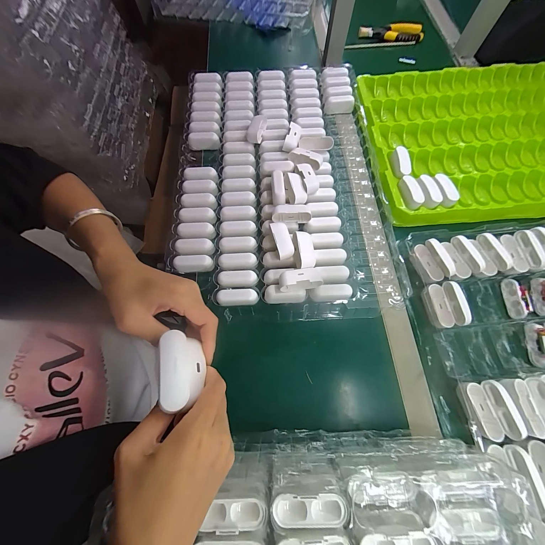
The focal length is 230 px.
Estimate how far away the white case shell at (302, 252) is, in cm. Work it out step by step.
Edges: (301, 231), (305, 268)
Physical span ≈ 6.0 cm
Span in the image = √((305 - 301)² + (268 - 231)²) = 37 px
Depth = focal length · physical span / span in the image = 230 · 6.0 / 37 = 37.3 cm
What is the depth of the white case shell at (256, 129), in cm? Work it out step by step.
Edges: (261, 115), (251, 143)
Physical span ≈ 6.1 cm
Span in the image = √((261 - 251)² + (143 - 115)²) = 30 px
Depth = focal length · physical span / span in the image = 230 · 6.1 / 30 = 46.8 cm
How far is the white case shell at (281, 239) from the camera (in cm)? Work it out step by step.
Edges: (276, 222), (289, 258)
Physical span ≈ 6.2 cm
Span in the image = √((289 - 276)² + (258 - 222)²) = 38 px
Depth = focal length · physical span / span in the image = 230 · 6.2 / 38 = 37.5 cm
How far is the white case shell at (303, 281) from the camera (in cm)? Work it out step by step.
Edges: (278, 282), (322, 277)
Physical span ≈ 6.6 cm
Span in the image = √((322 - 278)² + (282 - 277)²) = 44 px
Depth = focal length · physical span / span in the image = 230 · 6.6 / 44 = 34.5 cm
